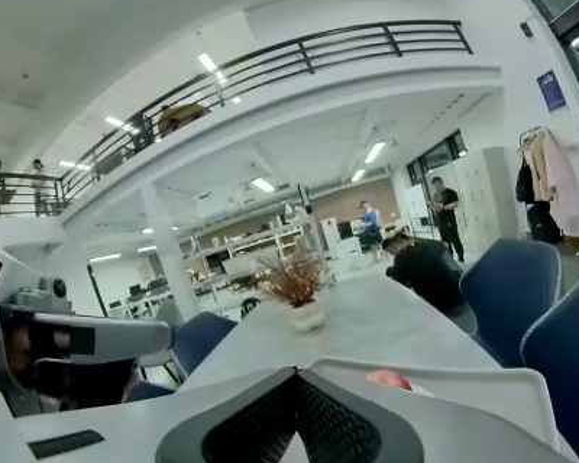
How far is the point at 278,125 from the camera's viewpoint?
2.562 meters

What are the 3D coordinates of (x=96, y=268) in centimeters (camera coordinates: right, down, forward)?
(-557.6, 87.6, 509.0)

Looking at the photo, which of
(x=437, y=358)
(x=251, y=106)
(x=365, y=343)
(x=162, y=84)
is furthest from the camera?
(x=162, y=84)

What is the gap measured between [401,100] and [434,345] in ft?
10.441

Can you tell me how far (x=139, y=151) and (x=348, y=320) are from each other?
4.021m

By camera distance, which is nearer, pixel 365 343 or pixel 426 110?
pixel 365 343

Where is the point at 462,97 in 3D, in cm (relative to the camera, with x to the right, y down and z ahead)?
(280.3, -232.8, 283.1)

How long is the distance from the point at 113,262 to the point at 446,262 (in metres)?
7.633

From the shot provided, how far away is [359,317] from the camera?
22.70 inches

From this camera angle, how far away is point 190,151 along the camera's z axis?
2715 mm

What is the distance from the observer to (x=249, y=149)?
3.240 meters

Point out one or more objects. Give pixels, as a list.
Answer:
- apple [390, 382]

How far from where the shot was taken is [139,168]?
280.4cm

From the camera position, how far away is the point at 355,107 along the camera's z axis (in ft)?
8.505

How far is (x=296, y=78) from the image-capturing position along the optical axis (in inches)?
105.69

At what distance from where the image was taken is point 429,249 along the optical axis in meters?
1.624

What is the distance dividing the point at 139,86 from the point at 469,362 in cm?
646.6

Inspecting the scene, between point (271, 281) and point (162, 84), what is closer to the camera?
point (271, 281)
